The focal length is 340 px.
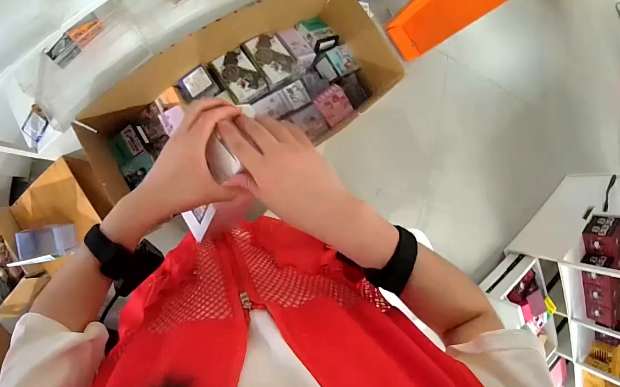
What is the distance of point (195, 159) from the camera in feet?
1.04

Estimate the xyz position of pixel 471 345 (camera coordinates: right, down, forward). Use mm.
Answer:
(149, 137, 261)

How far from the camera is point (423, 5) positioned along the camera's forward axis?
3.893ft

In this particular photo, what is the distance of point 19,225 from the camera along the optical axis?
80.4 centimetres

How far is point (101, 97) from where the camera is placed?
2.305ft

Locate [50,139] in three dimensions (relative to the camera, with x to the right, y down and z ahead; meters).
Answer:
(-0.700, -0.153, 0.710)

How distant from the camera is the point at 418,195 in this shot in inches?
59.23

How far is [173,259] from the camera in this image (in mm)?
395

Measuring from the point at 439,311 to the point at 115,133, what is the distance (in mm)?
920

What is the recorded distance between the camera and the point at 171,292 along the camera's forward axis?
34.7 cm

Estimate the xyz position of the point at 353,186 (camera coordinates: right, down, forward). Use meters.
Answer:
(0.186, -0.032, 1.444)

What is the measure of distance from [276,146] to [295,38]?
31.63 inches

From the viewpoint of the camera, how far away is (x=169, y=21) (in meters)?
0.79

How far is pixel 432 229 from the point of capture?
1.51m
